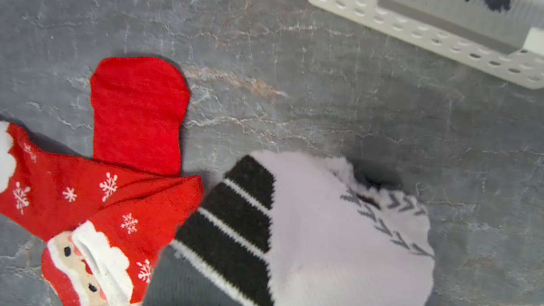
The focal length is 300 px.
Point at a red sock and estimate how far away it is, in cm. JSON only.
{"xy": [140, 92], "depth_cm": 25.2}
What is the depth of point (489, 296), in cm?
25.2
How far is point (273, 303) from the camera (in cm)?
9.0
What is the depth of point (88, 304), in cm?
26.6
